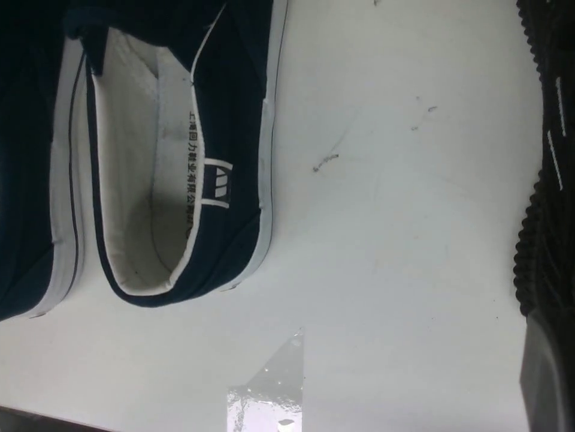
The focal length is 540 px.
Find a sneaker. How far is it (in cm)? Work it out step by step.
Position in the image: (182, 56)
Edges: (91, 153), (271, 153)
Apparent size = 271 − 91 = 180 px
Physical size ≈ 8.9 cm
Depth = focal length × physical size ÷ apparent size = 540 × 8.9 ÷ 180 = 26.7 cm
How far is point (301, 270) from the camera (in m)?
0.32
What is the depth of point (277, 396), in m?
0.32
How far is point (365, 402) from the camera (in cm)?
31.4
